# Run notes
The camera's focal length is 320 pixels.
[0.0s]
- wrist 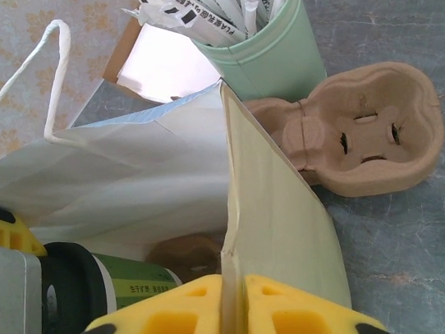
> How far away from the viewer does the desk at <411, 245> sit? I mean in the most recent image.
29.2 centimeters
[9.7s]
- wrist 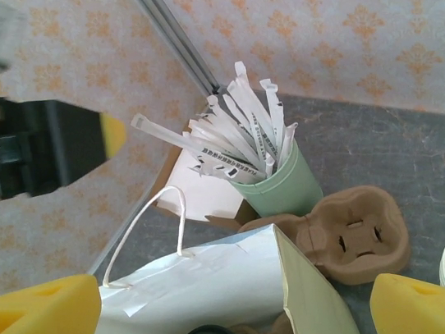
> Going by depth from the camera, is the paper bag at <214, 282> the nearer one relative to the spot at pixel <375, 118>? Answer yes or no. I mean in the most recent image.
yes
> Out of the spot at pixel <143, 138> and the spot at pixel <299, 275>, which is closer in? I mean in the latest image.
the spot at pixel <299, 275>
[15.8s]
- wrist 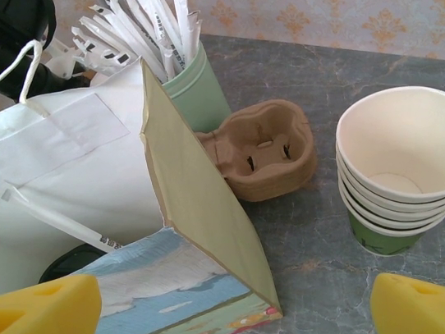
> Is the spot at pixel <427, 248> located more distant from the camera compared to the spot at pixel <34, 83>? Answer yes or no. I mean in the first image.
no
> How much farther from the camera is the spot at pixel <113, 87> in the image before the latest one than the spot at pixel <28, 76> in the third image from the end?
11.4 centimeters
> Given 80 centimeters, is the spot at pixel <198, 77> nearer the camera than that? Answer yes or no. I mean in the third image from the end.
yes
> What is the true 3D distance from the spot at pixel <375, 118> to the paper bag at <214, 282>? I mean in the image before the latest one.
40.7 centimeters
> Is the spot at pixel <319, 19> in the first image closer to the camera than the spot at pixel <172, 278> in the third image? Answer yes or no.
no
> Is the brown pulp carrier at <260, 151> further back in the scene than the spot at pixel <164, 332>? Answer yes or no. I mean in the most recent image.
yes
